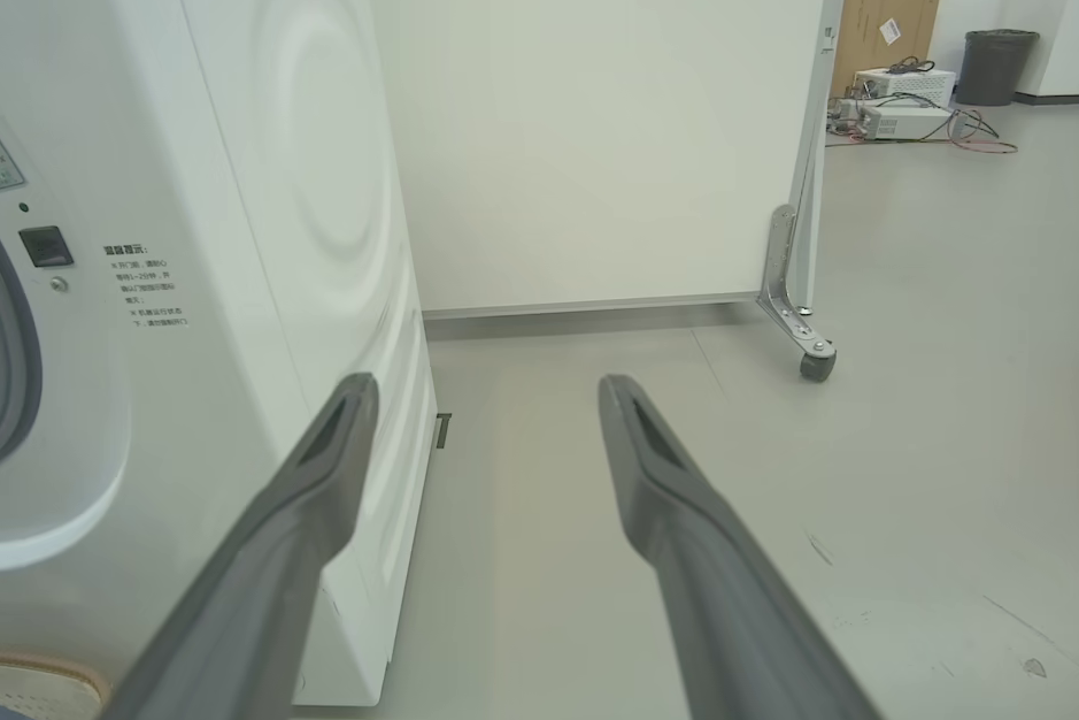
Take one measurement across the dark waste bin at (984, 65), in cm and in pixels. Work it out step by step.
Real size ≈ 28.2 cm
Opposite edges: (963, 61), (1022, 72)
Size in the image = √((1022 - 963)² + (72 - 61)²) = 60 px
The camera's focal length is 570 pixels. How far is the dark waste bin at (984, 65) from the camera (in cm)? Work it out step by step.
Distance = focal length · real size / size in the image = 570 · 28.2 / 60 = 267.9 cm
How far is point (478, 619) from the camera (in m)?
0.591
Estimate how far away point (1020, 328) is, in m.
0.945
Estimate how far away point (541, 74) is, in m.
0.835
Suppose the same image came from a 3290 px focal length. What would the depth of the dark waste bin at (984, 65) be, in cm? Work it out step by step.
Distance = focal length · real size / size in the image = 3290 · 28.2 / 60 = 1546.3 cm
